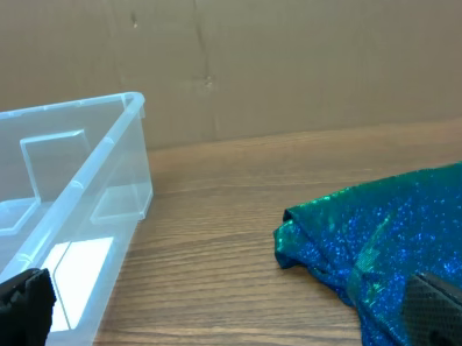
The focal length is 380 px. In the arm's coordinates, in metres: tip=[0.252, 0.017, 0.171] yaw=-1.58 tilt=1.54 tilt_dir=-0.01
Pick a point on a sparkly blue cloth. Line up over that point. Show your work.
Sparkly blue cloth: pixel (441, 221)
Where the gripper would land: below the image
Offset right in the image: about 0.160 m
Offset up in the image: about 0.189 m
Image right, in the arm's axes = (cos(yaw), sin(yaw)) = (cos(-1.58), sin(-1.58)) = (-0.009, -1.000)
Image up, in the arm's axes = (-sin(yaw), cos(yaw)) = (1.000, -0.009)
Move = offset right * image right + offset up * image up = 0.160 * (-0.009, -1.000) + 0.189 * (1.000, -0.009) = (0.188, -0.162) m
Goal = tip + move = (0.252, 0.017) + (0.188, -0.162) = (0.440, -0.145) m
Distance to move = sqrt(0.188^2 + (-0.162)^2) = 0.248 m
Lined up before moving (within 0.02 m)? 0.248 >= 0.02, so no
